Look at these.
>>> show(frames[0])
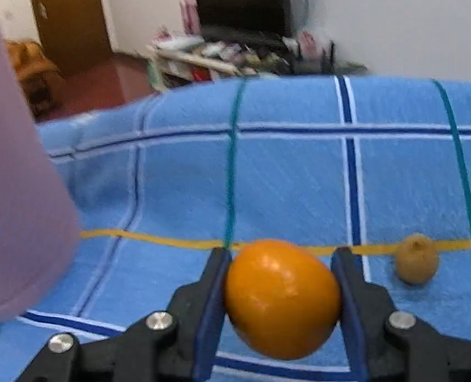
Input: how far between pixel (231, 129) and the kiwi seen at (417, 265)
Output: 0.150 metres
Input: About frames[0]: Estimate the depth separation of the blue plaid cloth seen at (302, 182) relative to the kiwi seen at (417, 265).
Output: 0.053 metres
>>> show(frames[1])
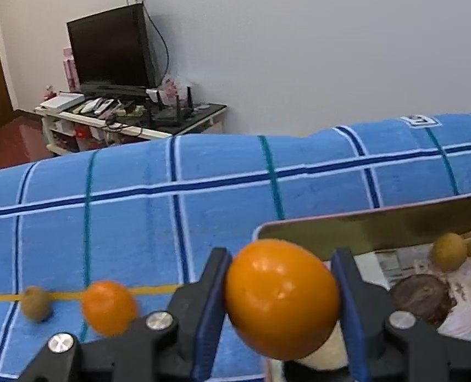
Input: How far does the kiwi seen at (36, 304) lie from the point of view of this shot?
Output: 0.212 metres
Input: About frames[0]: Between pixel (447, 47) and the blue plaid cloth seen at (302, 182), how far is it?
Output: 1.235 metres
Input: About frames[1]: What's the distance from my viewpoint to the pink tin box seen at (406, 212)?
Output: 0.210 metres
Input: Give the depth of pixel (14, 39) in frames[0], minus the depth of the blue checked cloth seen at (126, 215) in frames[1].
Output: 2.708 metres
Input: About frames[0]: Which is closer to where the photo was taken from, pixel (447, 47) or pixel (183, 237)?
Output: pixel (183, 237)
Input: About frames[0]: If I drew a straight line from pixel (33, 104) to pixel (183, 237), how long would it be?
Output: 3.053 metres
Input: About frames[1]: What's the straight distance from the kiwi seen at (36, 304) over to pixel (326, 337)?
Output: 0.218 metres
